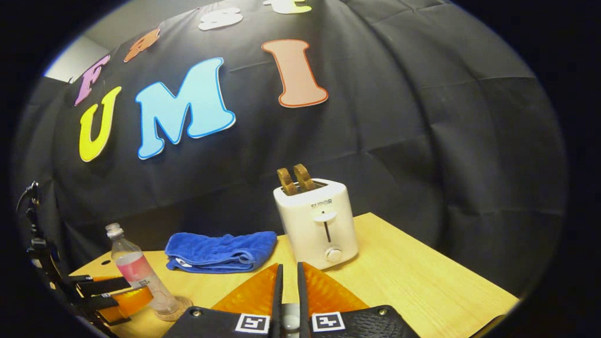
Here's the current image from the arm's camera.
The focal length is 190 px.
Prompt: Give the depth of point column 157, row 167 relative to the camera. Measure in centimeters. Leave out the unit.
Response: 44.5

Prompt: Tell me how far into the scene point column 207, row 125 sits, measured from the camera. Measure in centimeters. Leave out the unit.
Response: 46.8

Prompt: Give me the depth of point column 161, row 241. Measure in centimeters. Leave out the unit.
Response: 45.7

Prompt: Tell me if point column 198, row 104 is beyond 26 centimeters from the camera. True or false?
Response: true

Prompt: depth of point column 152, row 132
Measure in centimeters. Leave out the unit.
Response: 43.7

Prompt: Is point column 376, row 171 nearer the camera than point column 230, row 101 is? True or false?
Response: false

